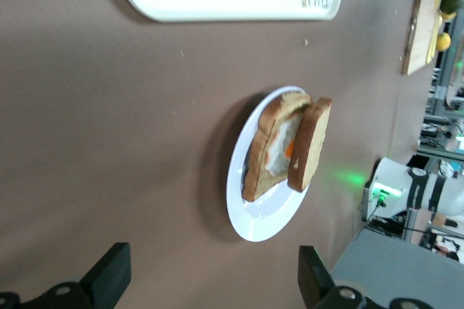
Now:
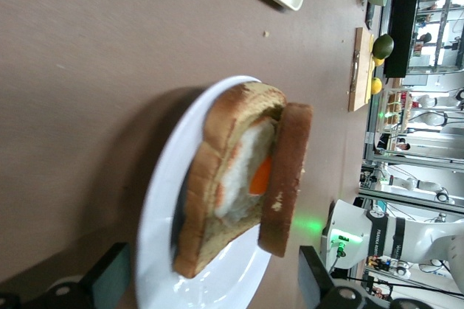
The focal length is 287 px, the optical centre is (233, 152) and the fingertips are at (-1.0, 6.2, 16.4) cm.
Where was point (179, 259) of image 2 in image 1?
[245, 191]
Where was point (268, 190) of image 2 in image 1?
[292, 157]
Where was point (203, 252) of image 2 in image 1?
[258, 188]
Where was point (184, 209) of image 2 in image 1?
[248, 165]
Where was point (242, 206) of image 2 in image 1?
[281, 164]
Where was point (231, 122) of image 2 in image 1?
[273, 121]
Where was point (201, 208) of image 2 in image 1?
[257, 165]
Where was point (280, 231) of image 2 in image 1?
[299, 180]
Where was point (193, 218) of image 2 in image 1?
[253, 170]
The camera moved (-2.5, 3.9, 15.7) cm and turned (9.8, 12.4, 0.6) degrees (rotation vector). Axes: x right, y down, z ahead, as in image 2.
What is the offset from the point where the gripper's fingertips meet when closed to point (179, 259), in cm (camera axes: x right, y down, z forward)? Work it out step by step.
Match in image 1: (245, 191)
Lens distortion: small
Corrected for the turn = (245, 191) rotated by (-9.8, -12.4, -0.6) degrees = (182, 244)
Parallax in y = 244 − 259 = -15 px
Pixels from centre = 244 − 152 = 92 px
Depth = (focal length × move down − pixels from centre × move ahead) ÷ parallax = (287 × 3.9 − 92 × 15.7) ÷ (-15) = (1119.3 − 1444.4) ÷ (-15) = -325.1 ÷ (-15) = 21.7 cm
Right of the camera = (x − centre x) × depth ÷ focal length = (179 − 233) × 21.7 ÷ 287 = -4.1 cm
Down from the camera = (y − centre y) × depth ÷ focal length = (259 − 152) × 21.7 ÷ 287 = 8.1 cm
Offset = (right, down, depth) − fingertips = (-4.1, 8.1, 21.7) − (-1.0, 6.2, 16.4) = (-3.1, 1.9, 5.3) cm
Between the fingers? no
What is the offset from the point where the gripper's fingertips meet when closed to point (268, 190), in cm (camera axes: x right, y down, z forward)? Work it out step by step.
Match in image 1: (292, 157)
Lens distortion: small
Corrected for the turn = (292, 157) rotated by (-9.8, -12.4, -0.6) degrees = (230, 206)
Parallax in x = 230 − 268 = -38 px
Pixels from centre = 230 − 233 = -3 px
Depth = (focal length × move right − pixels from centre × move ahead) ÷ parallax = (287 × (-2.5) − (-3) × 15.7) ÷ (-38) = (-717.5 − (-47.1)) ÷ (-38) = -670.4 ÷ (-38) = 17.6 cm
Right of the camera = (x − centre x) × depth ÷ focal length = (268 − 233) × 17.6 ÷ 287 = 2.1 cm
Down from the camera = (y − centre y) × depth ÷ focal length = (190 − 152) × 17.6 ÷ 287 = 2.3 cm
Offset = (right, down, depth) − fingertips = (2.1, 2.3, 17.6) − (-1.0, 6.2, 16.4) = (3.1, -3.9, 1.2) cm
Between the fingers? no
